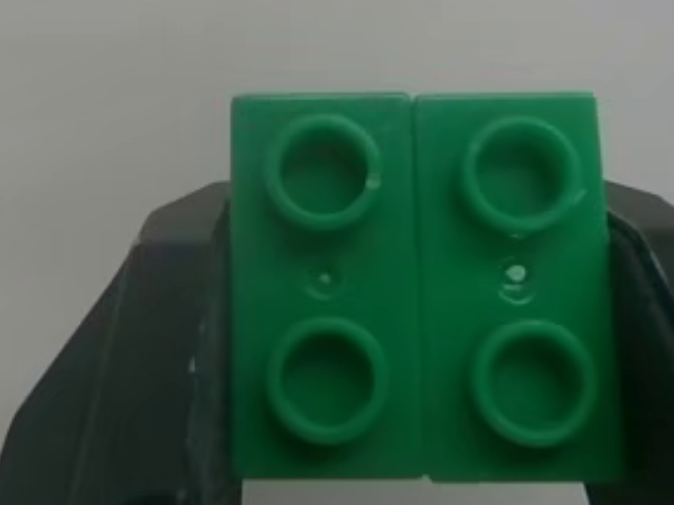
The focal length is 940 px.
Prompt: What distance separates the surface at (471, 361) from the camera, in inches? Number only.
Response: 3.1

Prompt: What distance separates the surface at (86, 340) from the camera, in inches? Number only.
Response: 2.8

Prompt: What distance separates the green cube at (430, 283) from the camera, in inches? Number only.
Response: 3.1

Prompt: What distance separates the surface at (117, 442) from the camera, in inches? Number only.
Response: 2.5

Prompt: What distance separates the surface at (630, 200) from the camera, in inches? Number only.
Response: 3.4

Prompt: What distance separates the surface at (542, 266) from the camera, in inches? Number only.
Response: 3.1

